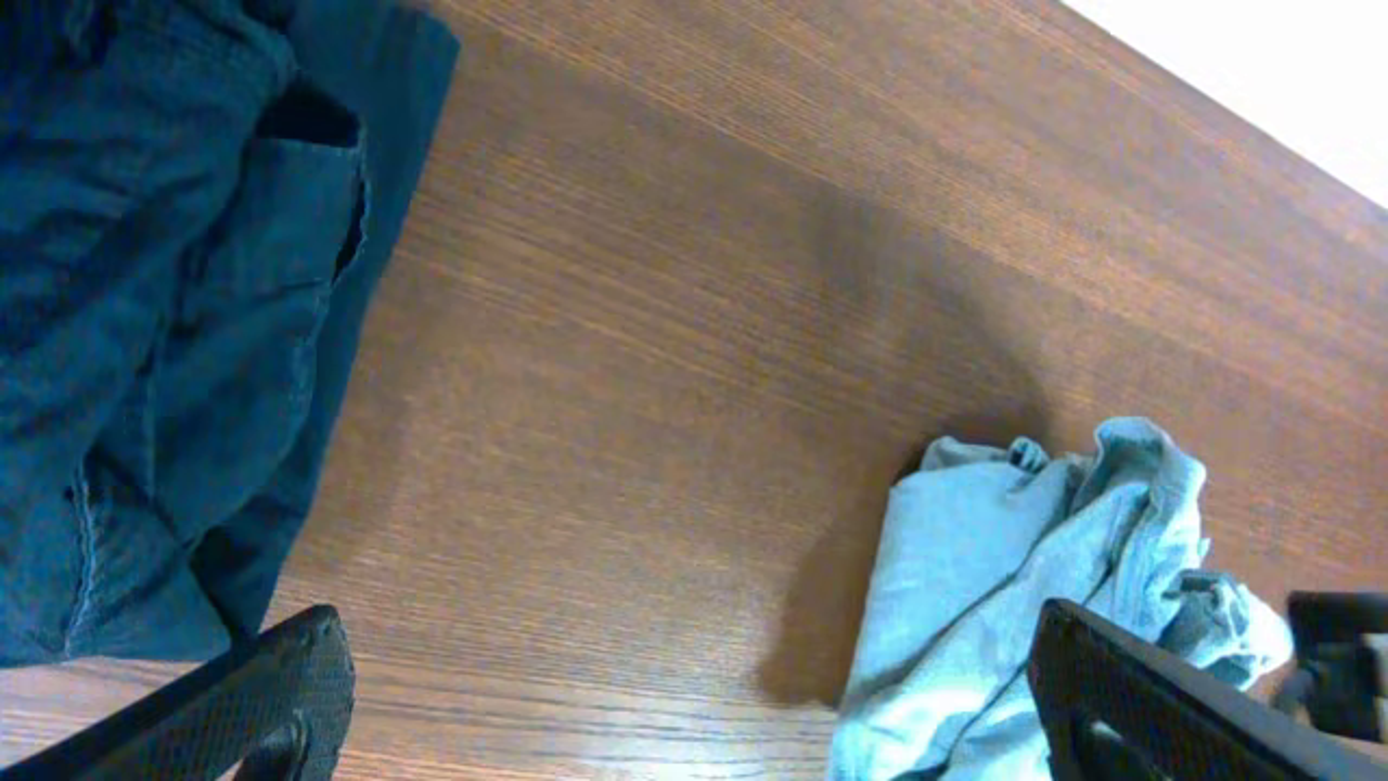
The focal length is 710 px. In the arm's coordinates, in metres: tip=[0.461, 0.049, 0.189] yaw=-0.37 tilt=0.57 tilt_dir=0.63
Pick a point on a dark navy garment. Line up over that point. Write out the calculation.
Dark navy garment: at (220, 120)
Going straight down, the gripper lands at: (531, 483)
Gap right in the image ~ -0.088 m
Gap up in the image ~ 0.101 m
Image right, in the arm's axes = (cos(yaw), sin(yaw)) = (cos(-0.37), sin(-0.37)) = (0.932, -0.362)
Image up, in the arm's axes = (-sin(yaw), cos(yaw)) = (0.362, 0.932)
Move = gap right * image right + gap up * image up = -0.088 * (0.932, -0.362) + 0.101 * (0.362, 0.932) = (-0.045, 0.126) m
Goal = tip + move = (0.461, 0.049) + (-0.045, 0.126) = (0.416, 0.175) m
Distance to move = sqrt((-0.045)**2 + 0.126**2) = 0.134 m
Lined up already (within 0.02 m)? 0.134 >= 0.02, so no
